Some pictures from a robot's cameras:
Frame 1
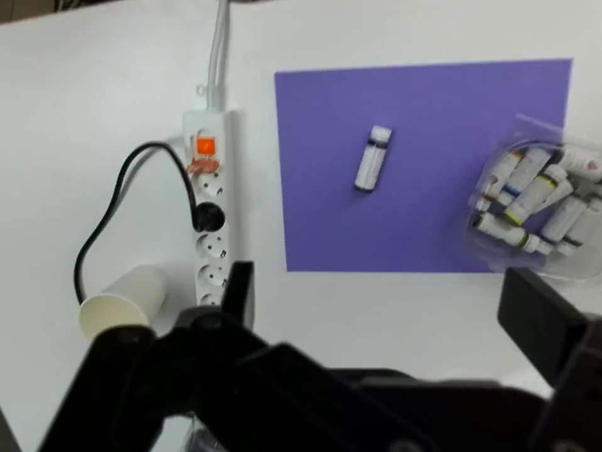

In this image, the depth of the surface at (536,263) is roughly 581 millimeters.
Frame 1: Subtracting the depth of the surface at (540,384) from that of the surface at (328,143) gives -94 millimeters.
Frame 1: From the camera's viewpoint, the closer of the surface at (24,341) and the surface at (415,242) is the surface at (415,242).
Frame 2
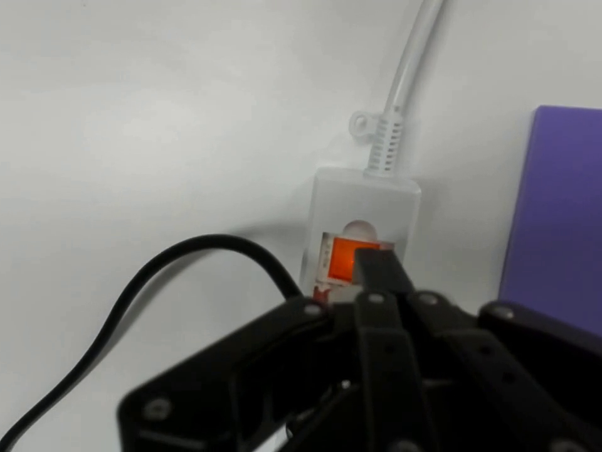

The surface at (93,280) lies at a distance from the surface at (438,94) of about 216 millimeters.
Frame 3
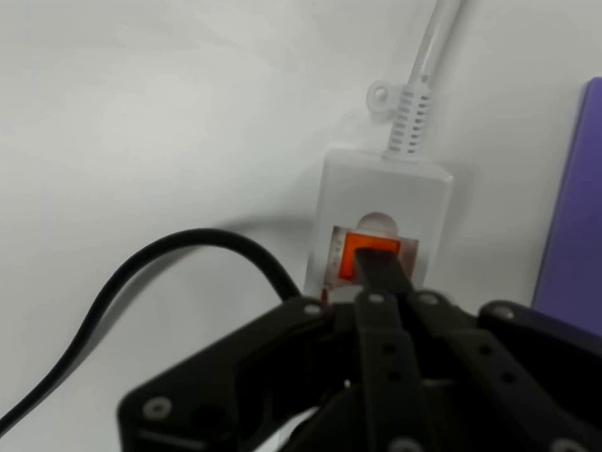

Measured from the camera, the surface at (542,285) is 214 millimeters away.
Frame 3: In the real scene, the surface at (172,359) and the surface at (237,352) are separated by 157 millimeters, point to point.
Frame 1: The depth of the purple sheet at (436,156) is 551 millimeters.
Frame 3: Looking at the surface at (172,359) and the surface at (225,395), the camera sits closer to the surface at (225,395).
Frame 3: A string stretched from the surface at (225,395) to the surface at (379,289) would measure 60 millimeters.
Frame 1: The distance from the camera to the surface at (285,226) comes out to 600 millimeters.
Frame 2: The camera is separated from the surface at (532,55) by 223 millimeters.
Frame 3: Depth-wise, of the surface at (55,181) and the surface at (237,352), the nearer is the surface at (237,352).
